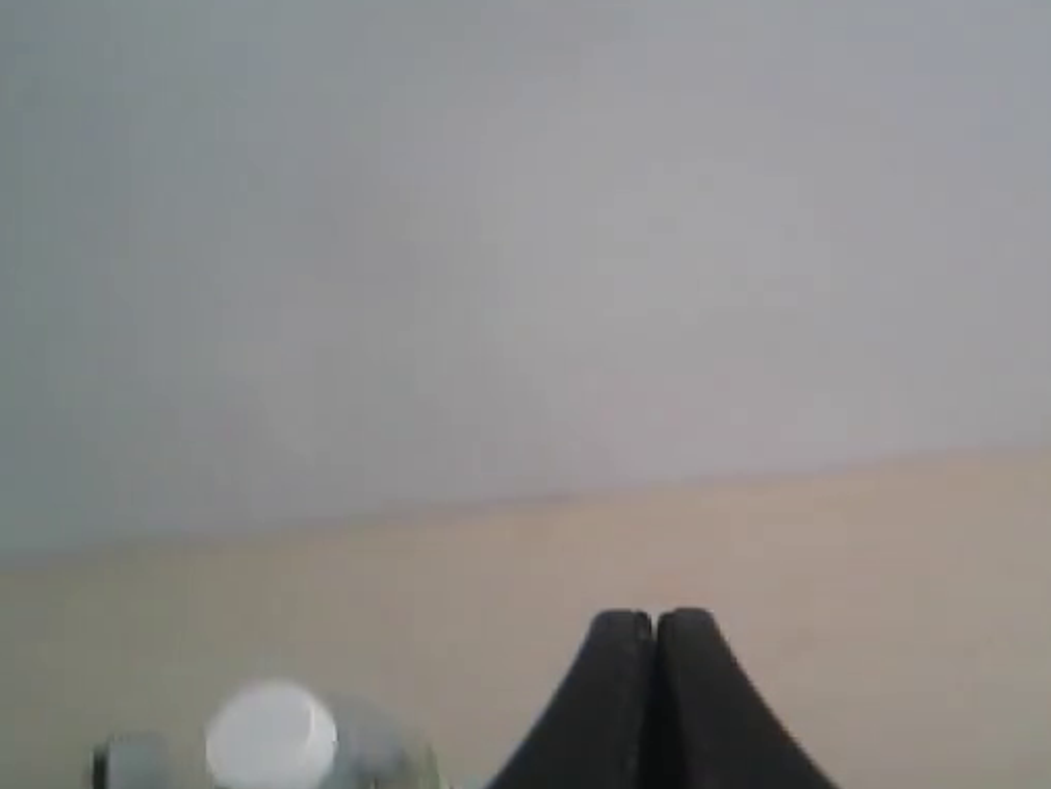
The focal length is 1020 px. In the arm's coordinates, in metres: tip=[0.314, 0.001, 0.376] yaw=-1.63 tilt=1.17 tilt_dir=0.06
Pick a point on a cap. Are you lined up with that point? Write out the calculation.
Cap: at (275, 740)
Spot straight below the gripper: below the image
Error right in the image: about -0.170 m
Error up in the image: about 0.104 m
Image right, in the arm's axes = (cos(yaw), sin(yaw)) = (cos(-1.63), sin(-1.63)) = (-0.059, -0.998)
Image up, in the arm's axes = (-sin(yaw), cos(yaw)) = (0.998, -0.059)
Move = error right * image right + error up * image up = -0.170 * (-0.059, -0.998) + 0.104 * (0.998, -0.059) = (0.114, 0.164) m
Goal = tip + move = (0.314, 0.001) + (0.114, 0.164) = (0.428, 0.165) m
Distance to move = sqrt(0.114^2 + 0.164^2) = 0.200 m
Lined up (within 0.02 m)? 0.200 >= 0.02, so no
